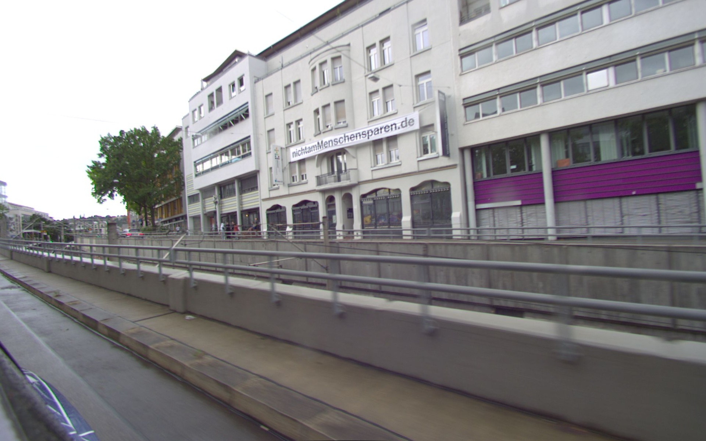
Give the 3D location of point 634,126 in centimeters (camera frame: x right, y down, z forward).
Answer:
(1624, -509, 2079)

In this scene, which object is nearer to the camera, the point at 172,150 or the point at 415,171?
the point at 415,171

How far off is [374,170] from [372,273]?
14.9 metres

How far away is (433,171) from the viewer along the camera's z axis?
78.9 feet

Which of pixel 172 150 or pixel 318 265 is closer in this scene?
pixel 318 265

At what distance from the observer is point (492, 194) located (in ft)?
73.6

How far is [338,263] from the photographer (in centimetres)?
1457

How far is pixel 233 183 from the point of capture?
41589 millimetres

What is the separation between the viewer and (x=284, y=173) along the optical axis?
111ft

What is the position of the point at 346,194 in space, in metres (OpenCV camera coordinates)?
(-0.06, -1.89, 29.19)

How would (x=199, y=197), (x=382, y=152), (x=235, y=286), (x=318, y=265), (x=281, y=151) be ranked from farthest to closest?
1. (x=199, y=197)
2. (x=281, y=151)
3. (x=382, y=152)
4. (x=235, y=286)
5. (x=318, y=265)

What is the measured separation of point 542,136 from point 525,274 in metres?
13.2

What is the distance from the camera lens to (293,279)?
16.4 metres

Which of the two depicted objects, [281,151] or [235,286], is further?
[281,151]

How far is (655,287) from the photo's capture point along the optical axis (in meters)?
8.14

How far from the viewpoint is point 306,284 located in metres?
15.9

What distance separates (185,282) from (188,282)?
0.26 m

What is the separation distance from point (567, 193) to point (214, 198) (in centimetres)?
3645

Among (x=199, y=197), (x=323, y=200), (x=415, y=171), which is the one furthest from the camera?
(x=199, y=197)

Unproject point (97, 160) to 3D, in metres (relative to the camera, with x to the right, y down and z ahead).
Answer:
(-42.37, -9.64, 62.19)

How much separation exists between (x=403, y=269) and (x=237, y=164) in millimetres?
30155

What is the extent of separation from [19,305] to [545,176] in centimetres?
2198

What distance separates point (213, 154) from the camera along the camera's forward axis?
42.5m
